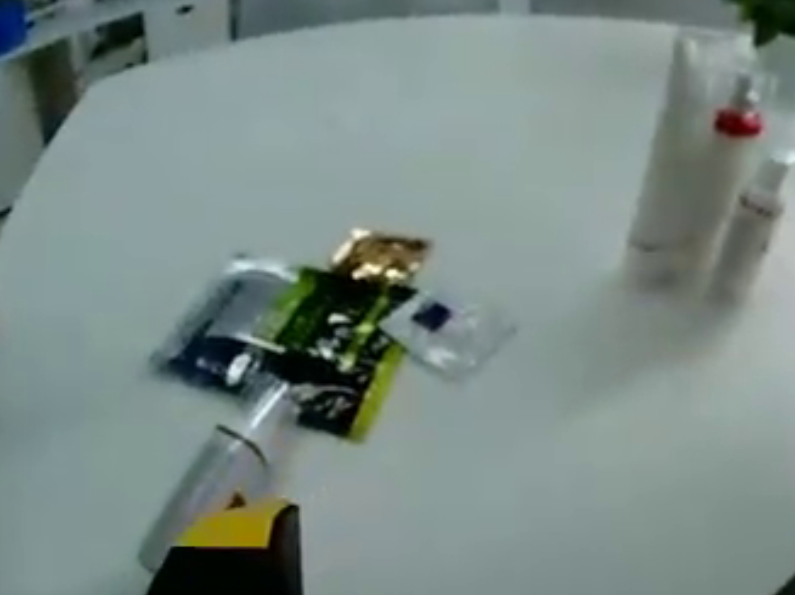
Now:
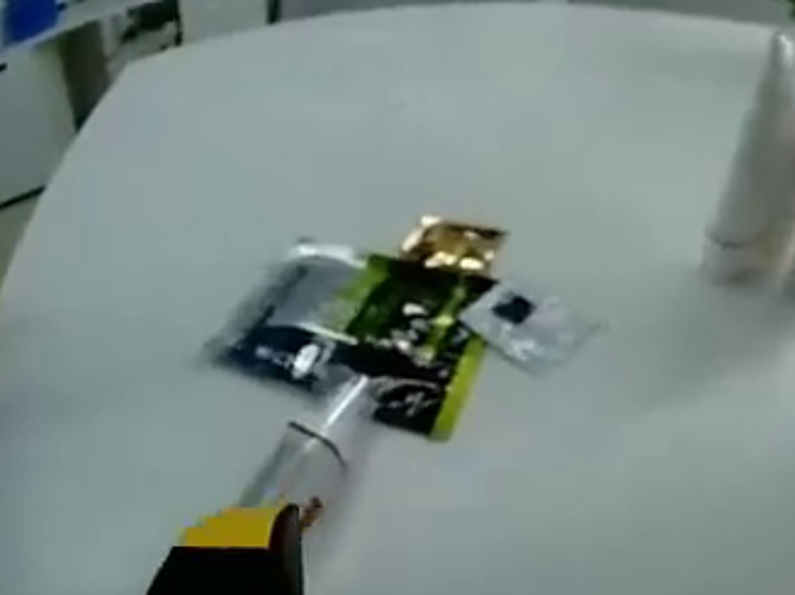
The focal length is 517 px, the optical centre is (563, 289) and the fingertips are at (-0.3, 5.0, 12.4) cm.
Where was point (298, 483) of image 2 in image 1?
[222, 481]
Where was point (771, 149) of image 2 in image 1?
[686, 150]
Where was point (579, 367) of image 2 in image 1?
[494, 371]
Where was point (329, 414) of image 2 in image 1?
[252, 417]
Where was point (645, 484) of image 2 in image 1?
[556, 483]
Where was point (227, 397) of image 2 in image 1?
[168, 405]
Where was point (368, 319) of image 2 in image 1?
[296, 329]
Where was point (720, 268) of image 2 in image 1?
[641, 271]
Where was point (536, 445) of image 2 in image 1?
[448, 446]
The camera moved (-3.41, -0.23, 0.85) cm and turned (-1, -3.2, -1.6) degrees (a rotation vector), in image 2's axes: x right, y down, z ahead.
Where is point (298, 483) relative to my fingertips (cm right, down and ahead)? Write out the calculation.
In image 1: (222, 481)
Lens distortion: too large to triangulate
Depth by eye ≈ 18.2 cm
Right of the camera ≈ -10.9 cm
Down from the camera ≈ 8.0 cm
Offset = (right, down, depth) − fingertips = (-10.9, 8.0, 18.2) − (-0.3, 5.0, 12.4) = (-10.6, 3.0, 5.8) cm
Between the fingers? no
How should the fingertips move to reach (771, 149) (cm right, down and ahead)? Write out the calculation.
In image 1: (686, 150)
Lens distortion: too large to triangulate
Depth by eye ≈ 29.5 cm
Right of the camera ≈ 13.0 cm
Down from the camera ≈ -8.7 cm
Offset = (right, down, depth) − fingertips = (13.0, -8.7, 29.5) − (-0.3, 5.0, 12.4) = (13.3, -13.7, 17.1) cm
Between the fingers? no
